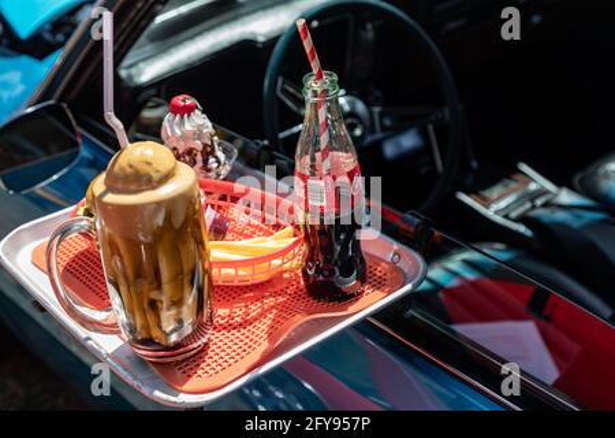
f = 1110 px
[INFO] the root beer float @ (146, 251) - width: 12cm
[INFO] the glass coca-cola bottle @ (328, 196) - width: 6cm
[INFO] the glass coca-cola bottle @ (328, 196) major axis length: 19cm
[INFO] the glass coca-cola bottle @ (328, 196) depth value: 93cm
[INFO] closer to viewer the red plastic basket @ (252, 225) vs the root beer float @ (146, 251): The root beer float
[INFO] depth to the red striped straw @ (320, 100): 94cm
